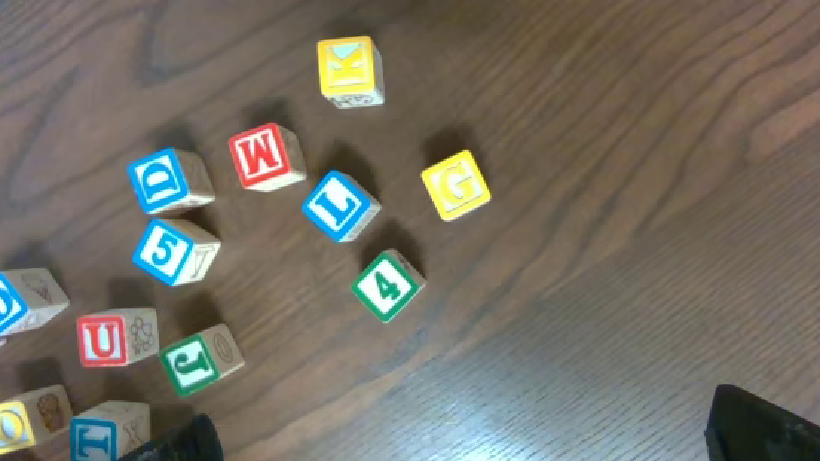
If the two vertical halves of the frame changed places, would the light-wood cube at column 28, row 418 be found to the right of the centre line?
Yes.
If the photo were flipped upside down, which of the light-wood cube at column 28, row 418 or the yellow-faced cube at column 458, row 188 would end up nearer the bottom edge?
The yellow-faced cube.
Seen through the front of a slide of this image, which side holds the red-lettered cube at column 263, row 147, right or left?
Left.
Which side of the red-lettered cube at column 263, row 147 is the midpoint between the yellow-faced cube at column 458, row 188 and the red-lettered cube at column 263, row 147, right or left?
Right.
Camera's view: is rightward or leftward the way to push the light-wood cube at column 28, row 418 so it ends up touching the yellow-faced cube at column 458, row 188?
Rightward.
